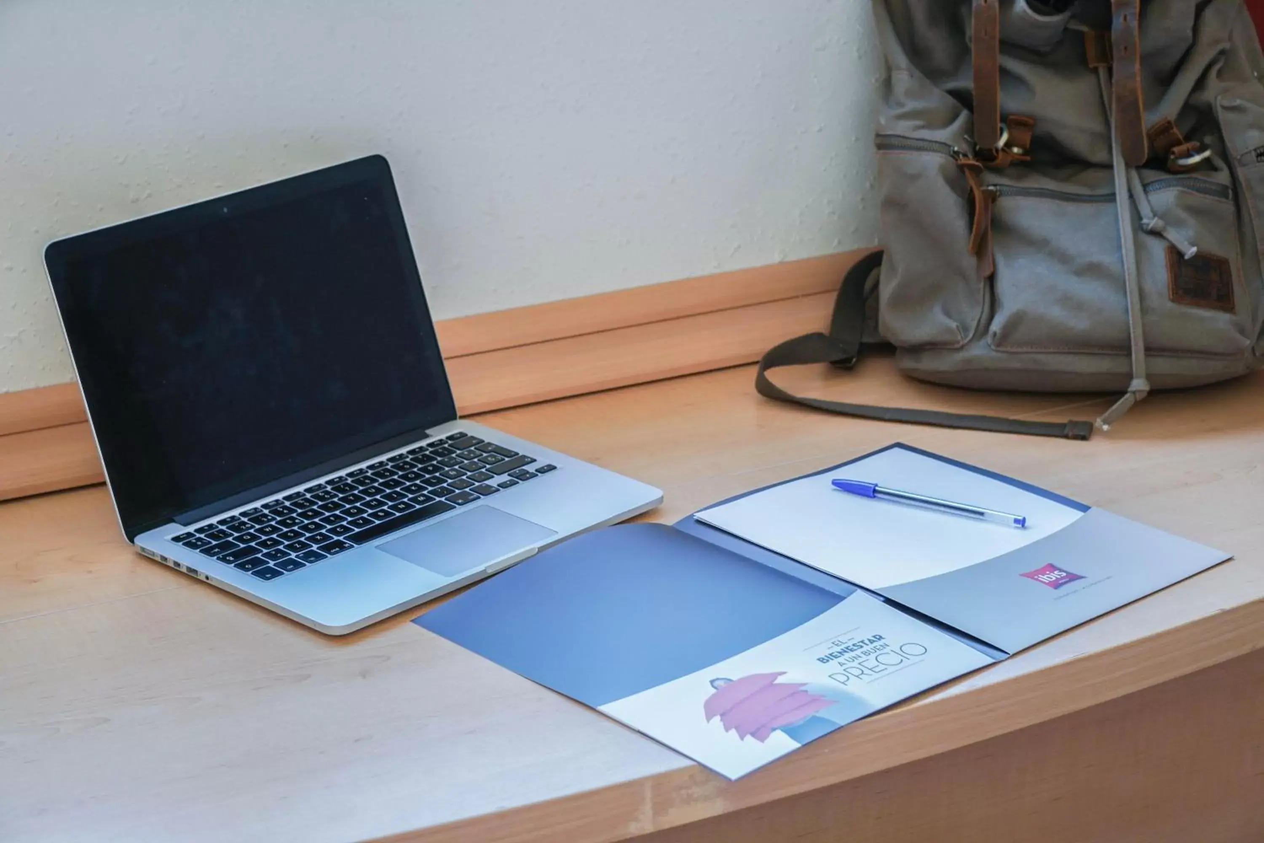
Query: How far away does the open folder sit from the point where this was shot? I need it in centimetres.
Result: 103
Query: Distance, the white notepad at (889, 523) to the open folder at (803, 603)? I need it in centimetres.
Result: 10
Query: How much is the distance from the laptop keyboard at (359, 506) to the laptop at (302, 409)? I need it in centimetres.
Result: 8
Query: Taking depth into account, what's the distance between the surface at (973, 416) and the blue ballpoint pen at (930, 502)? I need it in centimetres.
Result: 15
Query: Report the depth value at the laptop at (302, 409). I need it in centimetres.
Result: 117
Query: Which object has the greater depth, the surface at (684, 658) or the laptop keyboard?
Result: laptop keyboard
